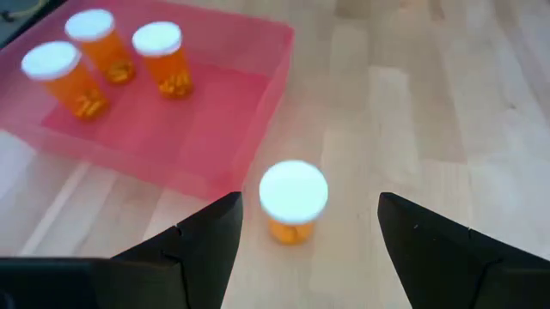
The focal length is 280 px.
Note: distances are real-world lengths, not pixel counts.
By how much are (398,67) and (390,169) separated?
0.494 ft

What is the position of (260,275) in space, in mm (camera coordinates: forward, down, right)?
(223, 96, -13)

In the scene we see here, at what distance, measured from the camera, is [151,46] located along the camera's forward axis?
0.264 metres

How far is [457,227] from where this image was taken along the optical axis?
2.93 inches

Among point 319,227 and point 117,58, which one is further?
point 117,58

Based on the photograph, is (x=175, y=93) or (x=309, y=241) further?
(x=175, y=93)

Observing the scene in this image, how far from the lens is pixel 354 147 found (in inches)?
11.45

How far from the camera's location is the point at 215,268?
7.8 centimetres

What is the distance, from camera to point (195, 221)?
0.078m

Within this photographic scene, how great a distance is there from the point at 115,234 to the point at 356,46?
0.350 metres

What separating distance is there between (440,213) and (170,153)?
0.265m

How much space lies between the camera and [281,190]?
0.628 ft

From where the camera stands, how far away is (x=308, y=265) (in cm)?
22.7

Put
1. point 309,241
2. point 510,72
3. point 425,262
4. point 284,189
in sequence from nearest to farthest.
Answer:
point 425,262 → point 284,189 → point 309,241 → point 510,72

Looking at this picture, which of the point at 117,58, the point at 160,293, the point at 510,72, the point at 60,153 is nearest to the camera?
the point at 160,293

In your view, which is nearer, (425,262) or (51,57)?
(425,262)

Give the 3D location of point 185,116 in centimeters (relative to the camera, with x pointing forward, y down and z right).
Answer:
(30.5, -4.5, -10.2)

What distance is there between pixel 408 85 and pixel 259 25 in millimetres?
190

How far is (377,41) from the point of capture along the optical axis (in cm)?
37.6

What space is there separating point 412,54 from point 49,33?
16.45 inches

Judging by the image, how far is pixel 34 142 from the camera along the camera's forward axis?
0.262 m

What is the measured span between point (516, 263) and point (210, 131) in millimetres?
273

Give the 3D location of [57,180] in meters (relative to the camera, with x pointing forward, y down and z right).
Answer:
(0.262, 0.023, -0.210)
